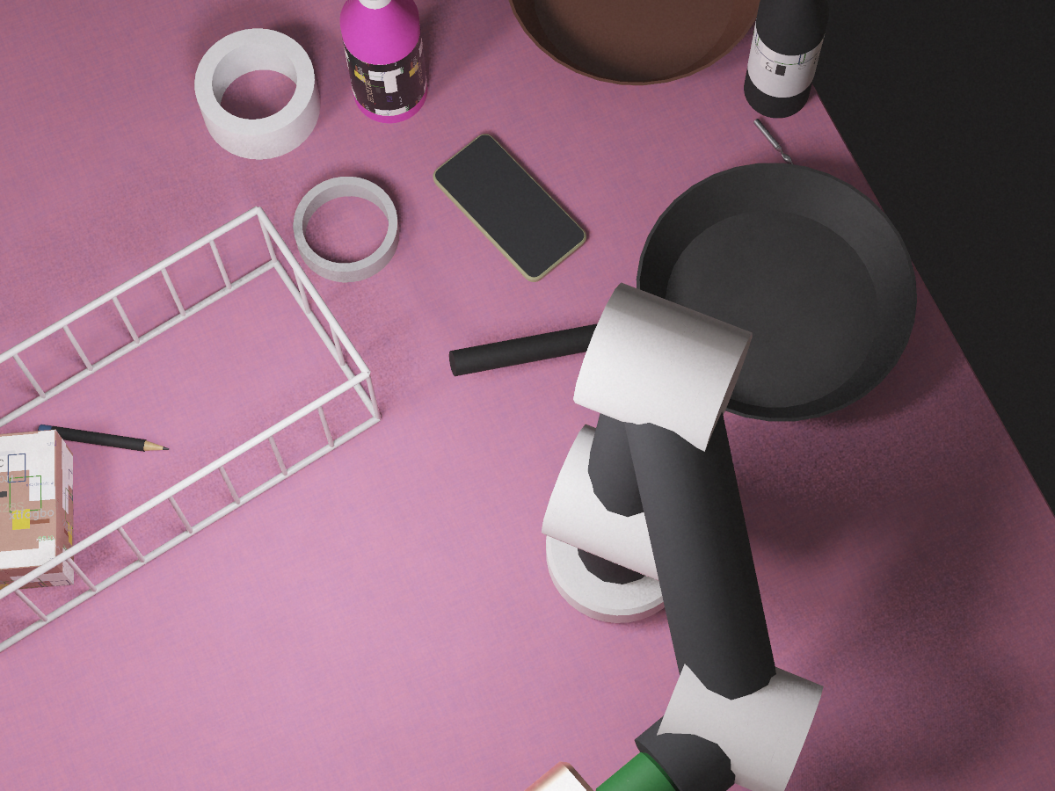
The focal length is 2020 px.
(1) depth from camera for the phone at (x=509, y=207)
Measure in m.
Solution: I'd say 1.80 m.
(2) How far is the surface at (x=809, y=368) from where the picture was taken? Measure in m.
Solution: Looks like 1.75 m.
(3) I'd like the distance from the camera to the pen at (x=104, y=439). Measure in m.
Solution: 1.73 m from the camera.
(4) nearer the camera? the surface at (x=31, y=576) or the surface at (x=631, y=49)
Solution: The surface at (x=31, y=576) is the nearer one.
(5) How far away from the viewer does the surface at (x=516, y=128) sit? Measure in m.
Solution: About 1.84 m.
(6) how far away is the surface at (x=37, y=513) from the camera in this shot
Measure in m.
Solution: 1.65 m, roughly.
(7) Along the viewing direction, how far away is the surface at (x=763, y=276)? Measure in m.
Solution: Roughly 1.78 m.
